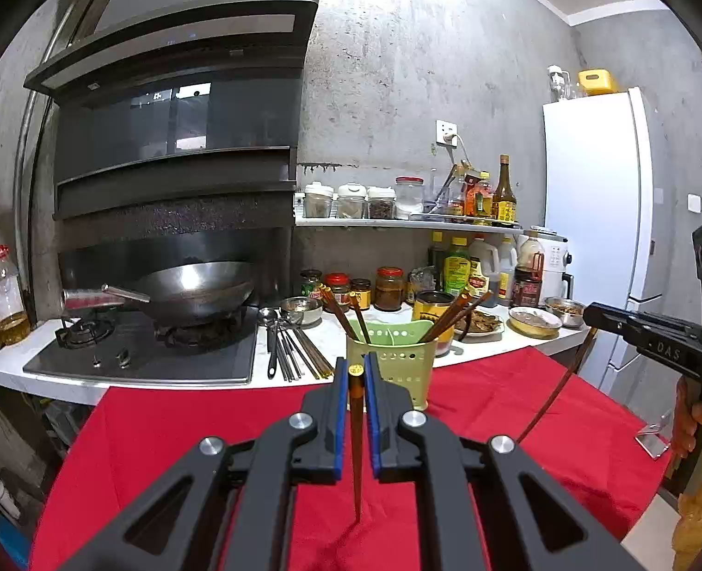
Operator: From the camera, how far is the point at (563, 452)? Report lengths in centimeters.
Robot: 28.9 centimeters
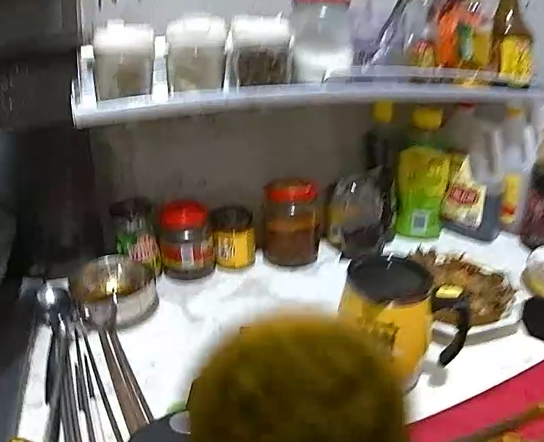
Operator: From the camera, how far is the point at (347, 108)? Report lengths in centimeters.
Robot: 70.8 centimeters
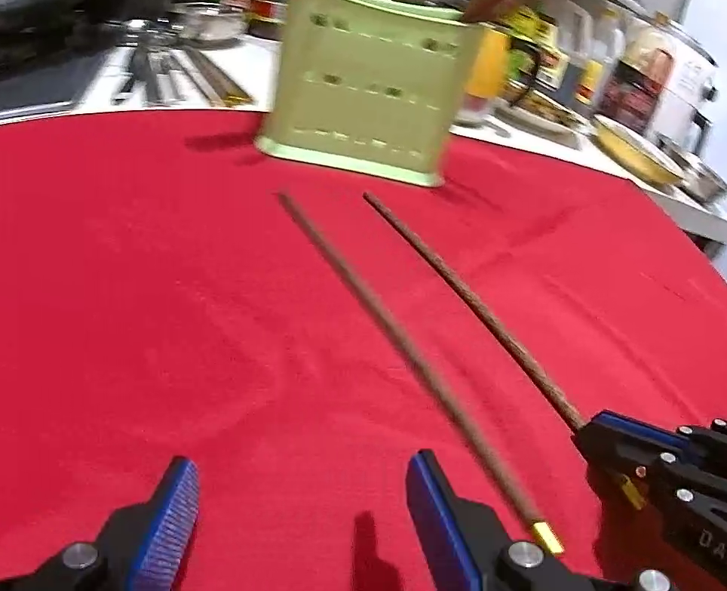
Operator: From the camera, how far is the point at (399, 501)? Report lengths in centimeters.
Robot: 15.8 centimeters
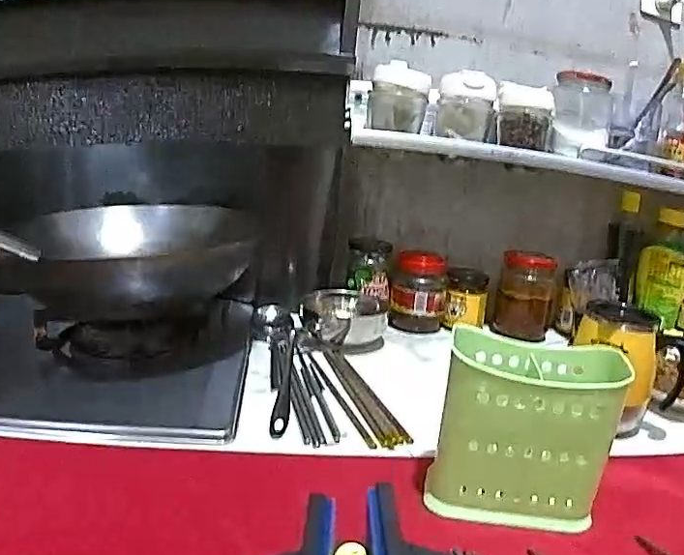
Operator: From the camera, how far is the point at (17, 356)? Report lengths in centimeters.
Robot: 64.7 centimeters
